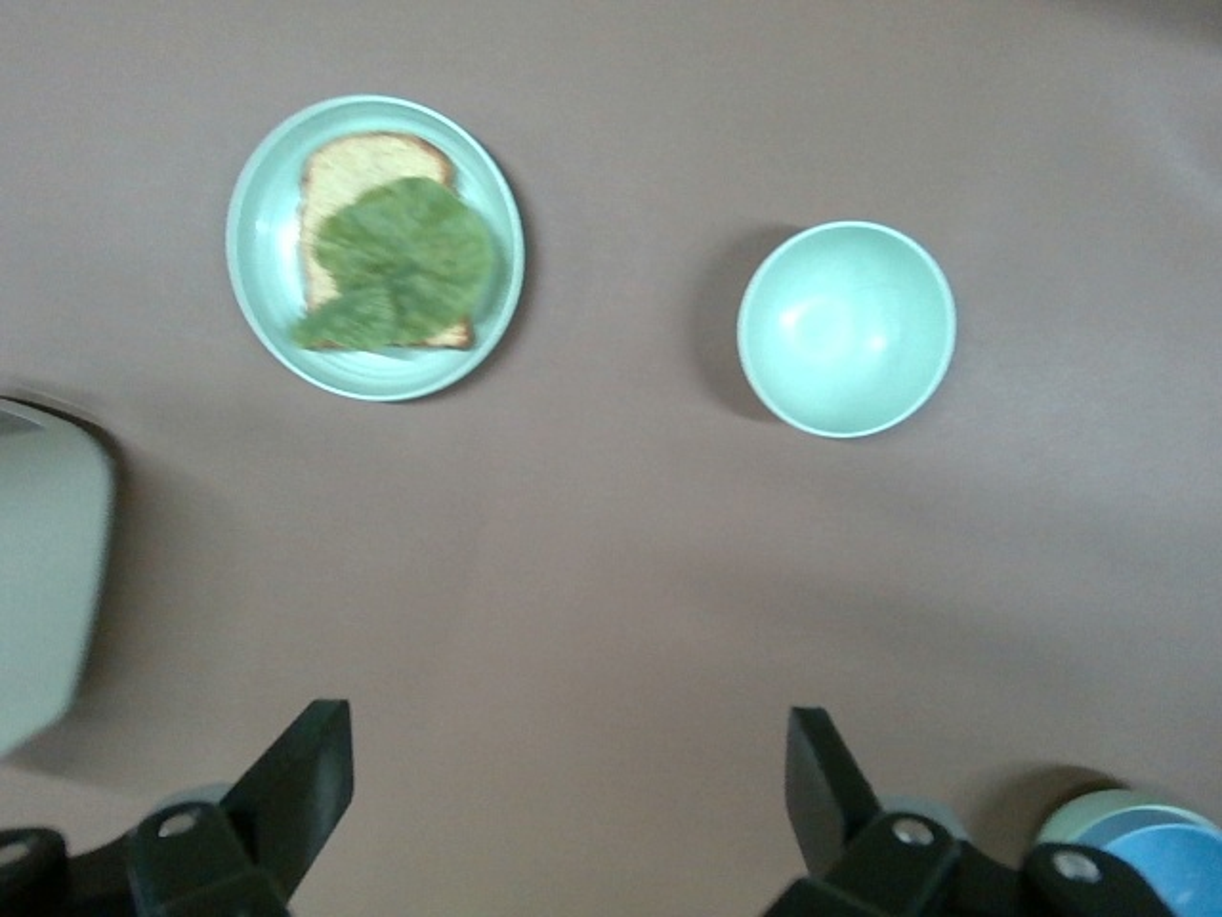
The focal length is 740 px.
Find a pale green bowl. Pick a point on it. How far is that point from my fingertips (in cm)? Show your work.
Where the fingertips would meet: at (570, 746), depth ≈ 16.4 cm
Pale green bowl: at (846, 316), depth ≈ 50.7 cm
Forward = object depth − fingertip depth = 50.7 − 16.4 = 34.3 cm
Right of the fingertips ≈ 16.8 cm
Down from the fingertips ≈ -16.6 cm
Total distance = √(forward² + right² + down²) = √(34.3² + 16.8² + (-16.6)²) = 41.6 cm
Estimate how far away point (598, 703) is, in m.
0.567
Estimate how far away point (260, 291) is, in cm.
50.6
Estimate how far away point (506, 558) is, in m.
0.551
